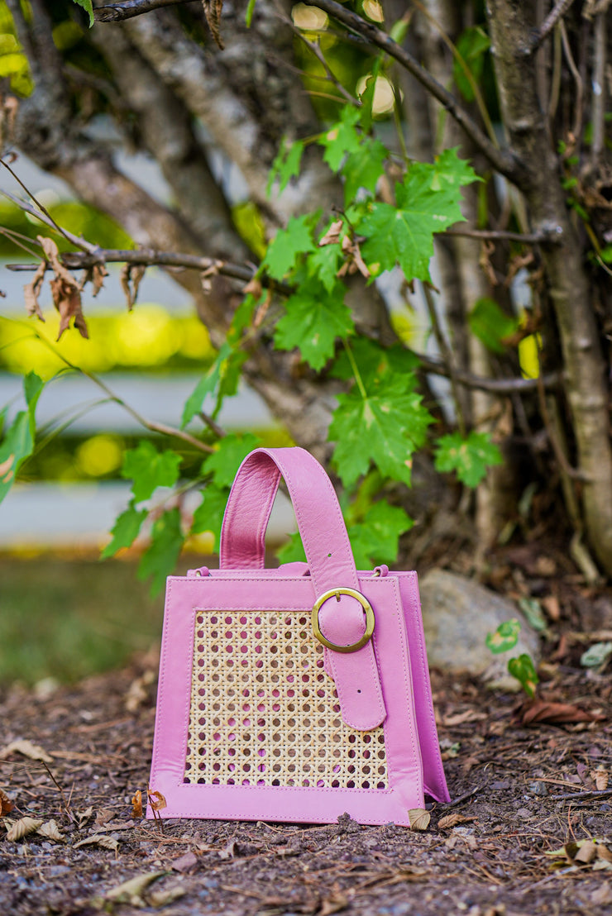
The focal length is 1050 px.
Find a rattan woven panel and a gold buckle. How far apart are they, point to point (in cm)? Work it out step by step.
Rattan woven panel: at (272, 708), depth ≈ 78.2 cm
Gold buckle: at (337, 596), depth ≈ 75.8 cm
Offset across the image ≈ 9.9 cm
Depth offset = 78.2 - 75.8 = 2.4 cm
Distance = √(offset across the image² + depth offset²) = √(9.9² + 2.4²) = 10.2 cm
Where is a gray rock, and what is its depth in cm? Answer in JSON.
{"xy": [469, 627], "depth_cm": 108.7}
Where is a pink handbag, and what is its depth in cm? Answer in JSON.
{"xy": [294, 673], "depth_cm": 77.9}
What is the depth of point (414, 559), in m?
1.201
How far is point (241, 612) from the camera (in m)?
0.789
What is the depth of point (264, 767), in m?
0.778
